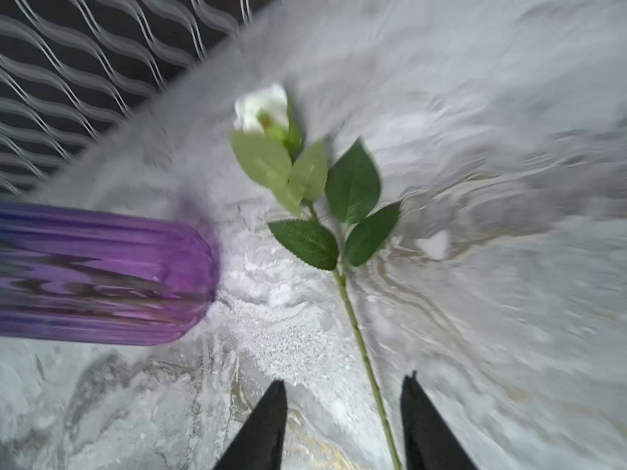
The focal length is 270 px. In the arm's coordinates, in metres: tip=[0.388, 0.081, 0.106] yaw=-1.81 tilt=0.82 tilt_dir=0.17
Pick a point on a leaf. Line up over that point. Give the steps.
Leaf: pixel (372, 230)
Going straight down, the gripper lands at: (404, 363)
Offset right in the image ≈ -0.019 m
Offset up in the image ≈ 0.085 m
Image right, in the arm's axes = (cos(yaw), sin(yaw)) = (cos(-1.81), sin(-1.81)) = (-0.237, -0.972)
Image up, in the arm's axes = (-sin(yaw), cos(yaw)) = (0.972, -0.237)
Move = offset right × image right + offset up × image up = -0.019 × (-0.237, -0.972) + 0.085 × (0.972, -0.237) = (0.087, -0.002) m
New position = tip + move = (0.388, 0.081) + (0.087, -0.002) = (0.475, 0.079) m
Distance to move = √(0.087² + (-0.002)²) = 0.087 m
Lined up already (within 0.02 m)? 0.087 ≥ 0.02, so no
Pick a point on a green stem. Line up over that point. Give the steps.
Green stem: pixel (339, 277)
Going straight down, the gripper lands at: (404, 363)
Offset right in the image ≈ -0.046 m
Offset up in the image ≈ 0.056 m
Image right, in the arm's axes = (cos(yaw), sin(yaw)) = (cos(-1.81), sin(-1.81)) = (-0.237, -0.972)
Image up, in the arm's axes = (-sin(yaw), cos(yaw)) = (0.972, -0.237)
Move = offset right × image right + offset up × image up = -0.046 × (-0.237, -0.972) + 0.056 × (0.972, -0.237) = (0.065, 0.031) m
New position = tip + move = (0.388, 0.081) + (0.065, 0.031) = (0.453, 0.112) m
Distance to move = √(0.065² + 0.031²) = 0.072 m
Lined up already (within 0.02 m)? 0.072 ≥ 0.02, so no
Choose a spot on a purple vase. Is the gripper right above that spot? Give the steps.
Purple vase: pixel (72, 275)
Going straight down, the gripper lands at: (404, 363)
Offset right in the image ≈ -0.194 m
Offset up in the image ≈ 0.050 m
Image right, in the arm's axes = (cos(yaw), sin(yaw)) = (cos(-1.81), sin(-1.81)) = (-0.237, -0.972)
Image up, in the arm's axes = (-sin(yaw), cos(yaw)) = (0.972, -0.237)
Move = offset right × image right + offset up × image up = -0.194 × (-0.237, -0.972) + 0.050 × (0.972, -0.237) = (0.095, 0.177) m
New position = tip + move = (0.388, 0.081) + (0.095, 0.177) = (0.483, 0.258) m
Distance to move = √(0.095² + 0.177²) = 0.201 m
Lined up (within 0.02 m)? 0.201 ≥ 0.02, so no
